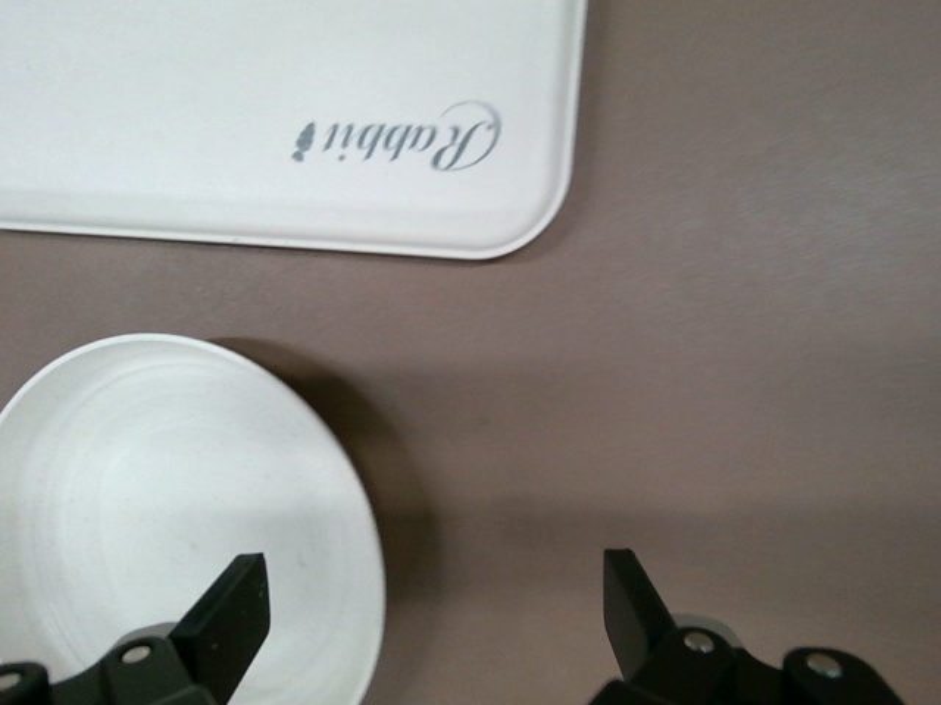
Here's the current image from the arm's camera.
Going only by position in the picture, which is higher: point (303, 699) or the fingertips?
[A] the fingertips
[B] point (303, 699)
[A]
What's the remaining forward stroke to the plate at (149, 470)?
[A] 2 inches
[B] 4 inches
[B]
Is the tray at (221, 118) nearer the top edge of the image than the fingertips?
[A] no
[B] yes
[B]
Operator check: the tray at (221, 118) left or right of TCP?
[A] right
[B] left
[B]
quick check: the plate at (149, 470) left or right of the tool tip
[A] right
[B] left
[B]
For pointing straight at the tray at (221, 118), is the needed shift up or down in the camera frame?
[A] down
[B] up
[B]
